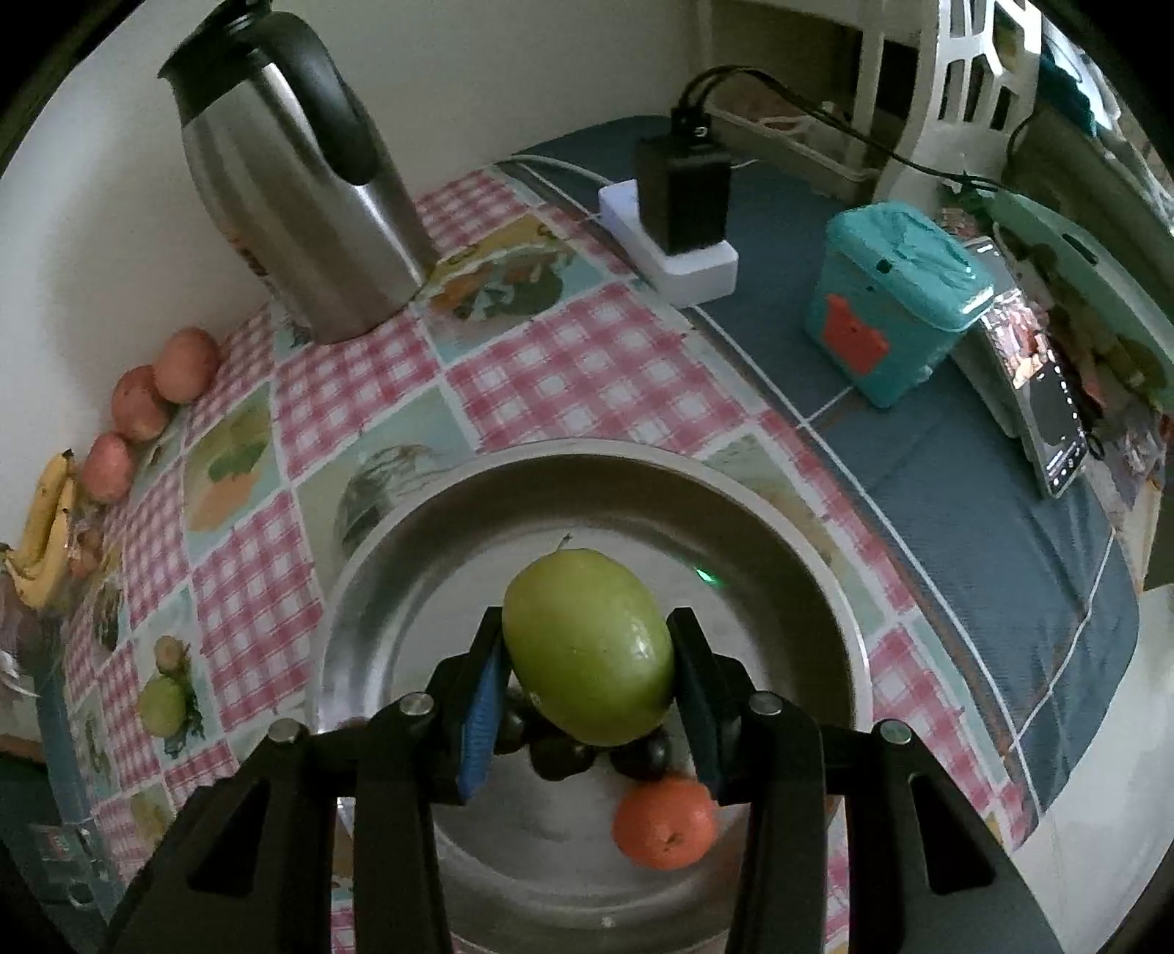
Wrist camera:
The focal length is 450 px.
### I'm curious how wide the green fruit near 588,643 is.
about 3.6 cm

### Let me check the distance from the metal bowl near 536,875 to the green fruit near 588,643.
about 15.0 cm

